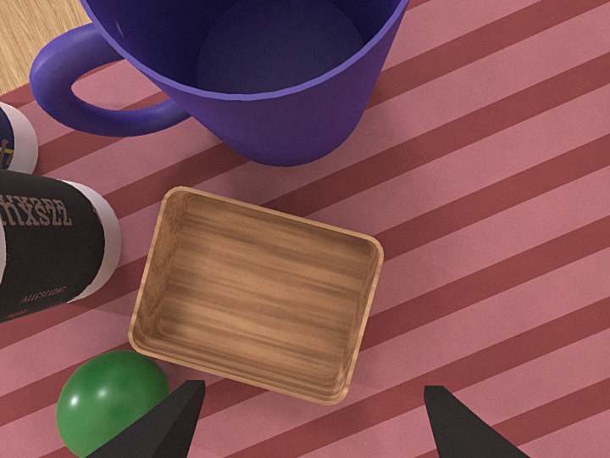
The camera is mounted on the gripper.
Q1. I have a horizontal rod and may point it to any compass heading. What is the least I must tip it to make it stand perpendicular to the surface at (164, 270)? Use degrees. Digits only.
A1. 0

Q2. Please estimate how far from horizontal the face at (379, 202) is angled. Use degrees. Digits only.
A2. 0

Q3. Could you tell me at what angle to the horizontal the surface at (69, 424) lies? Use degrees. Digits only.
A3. 22

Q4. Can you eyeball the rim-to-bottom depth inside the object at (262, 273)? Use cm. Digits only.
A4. 3

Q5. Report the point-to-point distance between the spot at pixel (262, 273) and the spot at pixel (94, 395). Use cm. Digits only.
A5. 8

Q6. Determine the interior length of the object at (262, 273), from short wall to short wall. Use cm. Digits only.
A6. 9

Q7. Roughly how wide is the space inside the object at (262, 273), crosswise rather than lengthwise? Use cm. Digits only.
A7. 6

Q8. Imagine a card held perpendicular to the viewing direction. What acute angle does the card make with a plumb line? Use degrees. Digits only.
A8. 88

